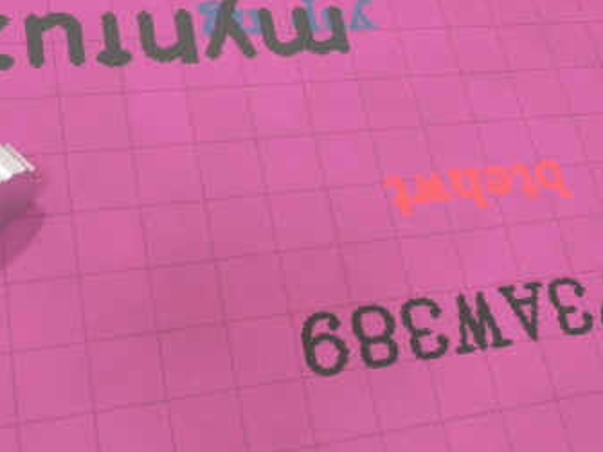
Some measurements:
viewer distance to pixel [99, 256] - 8 inches
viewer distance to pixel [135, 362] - 8 inches
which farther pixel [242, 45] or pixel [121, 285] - pixel [242, 45]
